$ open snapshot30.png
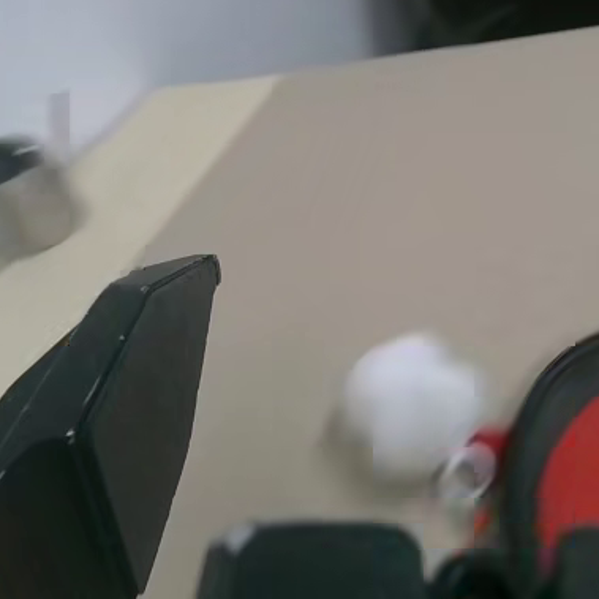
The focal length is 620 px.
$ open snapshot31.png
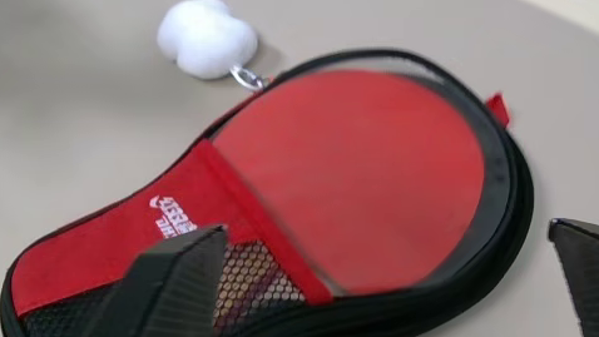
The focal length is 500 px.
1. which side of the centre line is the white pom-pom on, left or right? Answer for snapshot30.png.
Right
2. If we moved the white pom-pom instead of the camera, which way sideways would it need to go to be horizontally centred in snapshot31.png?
Right
